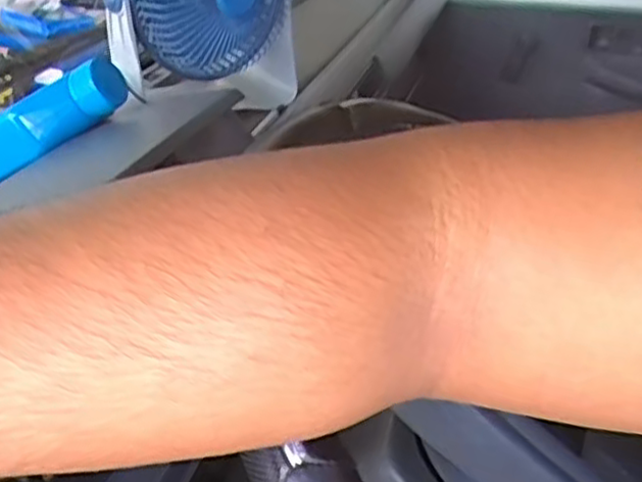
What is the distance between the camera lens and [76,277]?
7.22 inches

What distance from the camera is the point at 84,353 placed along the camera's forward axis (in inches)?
7.06

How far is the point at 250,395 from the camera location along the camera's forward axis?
18.8 centimetres

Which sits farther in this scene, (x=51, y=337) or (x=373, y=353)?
(x=373, y=353)

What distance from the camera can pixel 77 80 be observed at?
1.740ft

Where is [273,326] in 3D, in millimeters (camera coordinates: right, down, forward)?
(-12, 22, 185)

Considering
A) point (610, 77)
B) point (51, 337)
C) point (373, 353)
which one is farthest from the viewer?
point (610, 77)

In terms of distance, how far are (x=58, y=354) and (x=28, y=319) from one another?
0.012 m

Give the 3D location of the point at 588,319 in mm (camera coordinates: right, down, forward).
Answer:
(71, 21, 192)

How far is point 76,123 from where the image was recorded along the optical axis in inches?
21.45

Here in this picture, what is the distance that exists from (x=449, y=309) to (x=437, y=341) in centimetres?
1.1

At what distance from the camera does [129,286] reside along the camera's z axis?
0.182 meters

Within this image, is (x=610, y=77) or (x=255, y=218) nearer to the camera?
(x=255, y=218)

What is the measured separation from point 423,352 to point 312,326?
43mm

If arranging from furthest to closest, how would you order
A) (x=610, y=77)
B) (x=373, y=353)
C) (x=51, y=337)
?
(x=610, y=77) > (x=373, y=353) > (x=51, y=337)

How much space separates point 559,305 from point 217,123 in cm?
41.3

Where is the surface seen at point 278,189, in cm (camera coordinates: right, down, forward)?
(-1.2, -1.4, 19.5)

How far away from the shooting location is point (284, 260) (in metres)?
0.186

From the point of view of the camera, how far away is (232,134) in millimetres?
573

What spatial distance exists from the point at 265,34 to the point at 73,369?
60.9 cm

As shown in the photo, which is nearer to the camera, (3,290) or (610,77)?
(3,290)

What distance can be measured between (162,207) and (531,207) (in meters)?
0.101

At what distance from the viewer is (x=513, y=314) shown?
20.1 cm
